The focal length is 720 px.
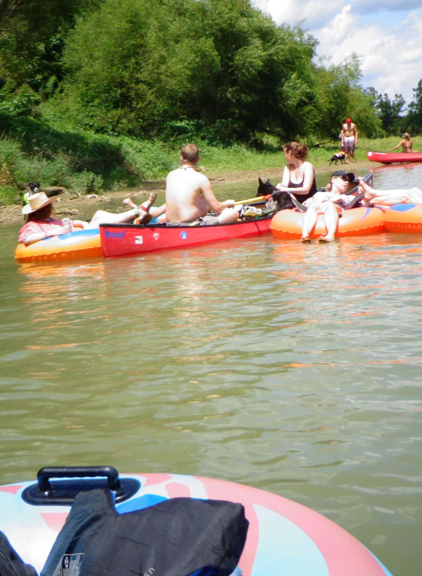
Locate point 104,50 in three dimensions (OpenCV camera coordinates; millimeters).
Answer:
(-4031, -8977, 26915)

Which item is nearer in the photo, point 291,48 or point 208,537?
point 208,537

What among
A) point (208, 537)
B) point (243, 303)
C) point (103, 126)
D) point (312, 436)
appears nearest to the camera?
point (208, 537)

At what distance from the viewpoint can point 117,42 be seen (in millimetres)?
26980

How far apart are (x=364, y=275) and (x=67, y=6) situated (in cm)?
1698

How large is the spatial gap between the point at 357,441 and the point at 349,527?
0.71 m

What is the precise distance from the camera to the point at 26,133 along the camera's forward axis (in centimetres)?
2120

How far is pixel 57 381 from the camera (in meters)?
4.58

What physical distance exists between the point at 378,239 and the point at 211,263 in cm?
227

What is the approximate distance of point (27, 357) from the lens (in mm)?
5151

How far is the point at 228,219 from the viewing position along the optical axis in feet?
31.9

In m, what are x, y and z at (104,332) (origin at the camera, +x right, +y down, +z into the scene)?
(-0.84, 0.35, 5.70)

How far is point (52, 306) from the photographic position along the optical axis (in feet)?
22.6

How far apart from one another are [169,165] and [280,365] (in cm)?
2090

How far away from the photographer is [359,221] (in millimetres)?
9373

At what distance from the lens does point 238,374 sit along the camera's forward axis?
173 inches

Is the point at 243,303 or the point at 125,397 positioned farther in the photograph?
the point at 243,303

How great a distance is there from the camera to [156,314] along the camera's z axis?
6.20m

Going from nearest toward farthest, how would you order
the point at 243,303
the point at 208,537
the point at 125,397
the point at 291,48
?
the point at 208,537 < the point at 125,397 < the point at 243,303 < the point at 291,48

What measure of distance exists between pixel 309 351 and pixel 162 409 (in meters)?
1.20

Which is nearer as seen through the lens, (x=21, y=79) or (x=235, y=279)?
(x=235, y=279)

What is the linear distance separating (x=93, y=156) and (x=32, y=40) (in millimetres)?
3698

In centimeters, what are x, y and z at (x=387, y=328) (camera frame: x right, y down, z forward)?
(123, 28, 498)
